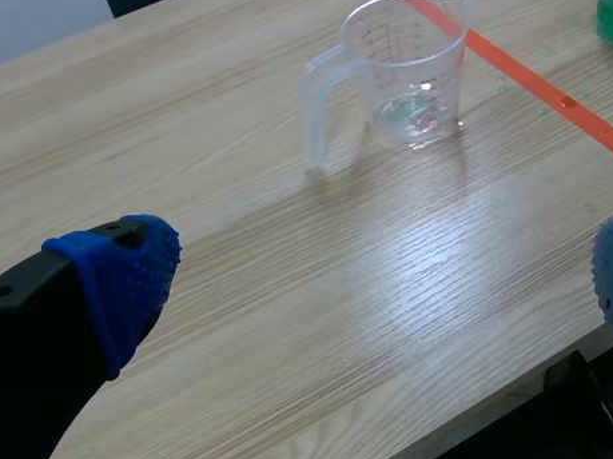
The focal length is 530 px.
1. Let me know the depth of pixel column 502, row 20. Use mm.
approximately 490 millimetres
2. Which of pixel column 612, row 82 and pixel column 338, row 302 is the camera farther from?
pixel column 612, row 82
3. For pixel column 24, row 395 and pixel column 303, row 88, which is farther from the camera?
pixel column 303, row 88
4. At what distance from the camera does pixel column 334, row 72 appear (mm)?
approximately 363 millimetres
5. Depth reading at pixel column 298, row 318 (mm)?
approximately 336 millimetres
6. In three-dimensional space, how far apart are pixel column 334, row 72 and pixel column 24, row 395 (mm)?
approximately 320 millimetres
